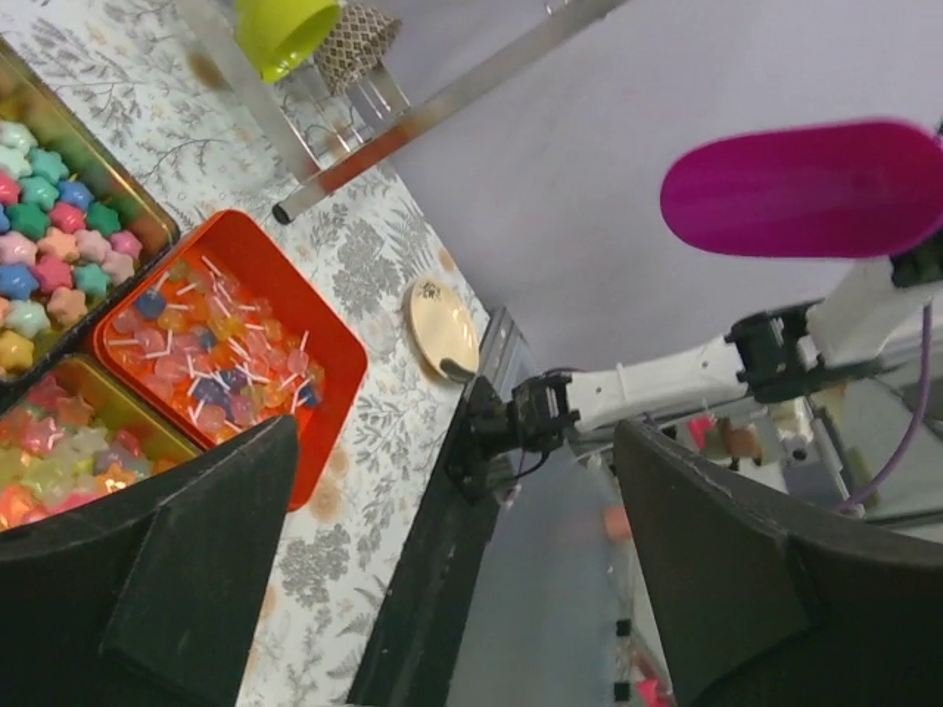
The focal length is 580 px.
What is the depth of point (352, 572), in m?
0.514
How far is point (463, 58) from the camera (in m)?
0.774
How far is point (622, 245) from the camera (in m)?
0.877
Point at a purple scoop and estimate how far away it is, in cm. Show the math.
Pixel: (849, 190)
Opposite edges: (801, 128), (801, 257)
Size in pixels = 257 − 128 = 129 px
Physical size ≈ 5.7 cm
Depth = focal length × physical size / size in pixels = 580 × 5.7 / 129 = 25.6 cm
